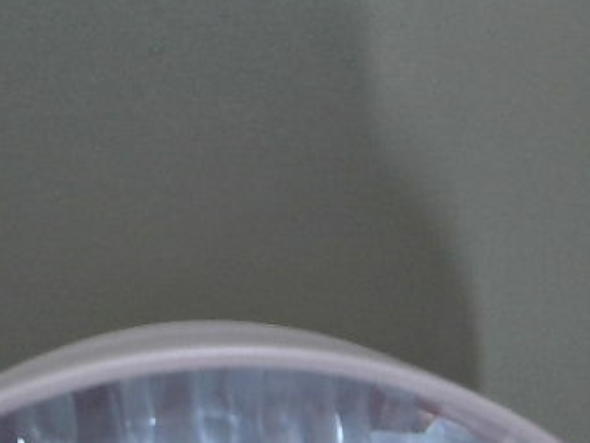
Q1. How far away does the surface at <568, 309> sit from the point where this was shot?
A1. Depth: 25.4 cm.

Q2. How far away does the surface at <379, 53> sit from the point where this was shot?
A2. Depth: 22.7 cm.

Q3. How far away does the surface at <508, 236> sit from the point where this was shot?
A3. Depth: 24.6 cm.

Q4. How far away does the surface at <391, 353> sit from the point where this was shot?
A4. Depth: 24.5 cm.

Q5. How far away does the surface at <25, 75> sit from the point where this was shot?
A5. Depth: 20.9 cm.

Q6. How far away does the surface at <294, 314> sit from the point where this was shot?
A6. Depth: 23.7 cm.

